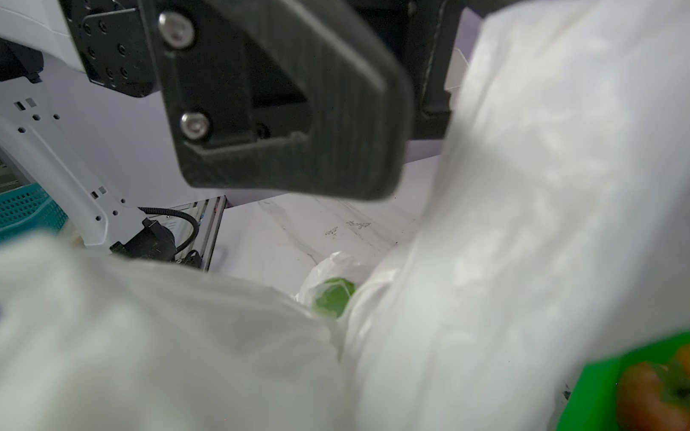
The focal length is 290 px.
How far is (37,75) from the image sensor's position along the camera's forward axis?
0.962 ft

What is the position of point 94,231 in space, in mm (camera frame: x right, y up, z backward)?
(-309, -19, -345)

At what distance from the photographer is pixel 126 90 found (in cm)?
18.2

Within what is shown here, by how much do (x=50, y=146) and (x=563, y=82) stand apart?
1.452ft

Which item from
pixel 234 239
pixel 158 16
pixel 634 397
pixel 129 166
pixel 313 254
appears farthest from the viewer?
pixel 129 166

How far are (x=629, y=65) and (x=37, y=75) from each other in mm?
465

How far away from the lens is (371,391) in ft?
0.252

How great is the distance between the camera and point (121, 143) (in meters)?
0.622

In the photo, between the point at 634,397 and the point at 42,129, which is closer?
the point at 634,397

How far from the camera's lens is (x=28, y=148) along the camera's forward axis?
28.9cm

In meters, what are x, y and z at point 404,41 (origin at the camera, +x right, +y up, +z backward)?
(0.024, 0.067, -0.117)

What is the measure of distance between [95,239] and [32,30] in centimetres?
23.6

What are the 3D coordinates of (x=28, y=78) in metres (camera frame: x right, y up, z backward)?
(-0.335, 0.135, -0.287)

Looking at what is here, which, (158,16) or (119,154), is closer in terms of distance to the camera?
(158,16)

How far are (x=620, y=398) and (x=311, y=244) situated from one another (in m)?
0.422

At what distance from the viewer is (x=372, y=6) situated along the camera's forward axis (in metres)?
0.103

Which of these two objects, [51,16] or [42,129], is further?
[42,129]

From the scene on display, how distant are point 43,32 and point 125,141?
517 millimetres

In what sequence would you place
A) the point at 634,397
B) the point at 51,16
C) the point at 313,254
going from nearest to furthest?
the point at 51,16
the point at 634,397
the point at 313,254

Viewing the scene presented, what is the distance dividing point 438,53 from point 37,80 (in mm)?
419

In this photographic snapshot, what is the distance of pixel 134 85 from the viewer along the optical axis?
17.9cm

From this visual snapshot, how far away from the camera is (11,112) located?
0.898ft

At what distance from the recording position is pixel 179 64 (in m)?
0.068
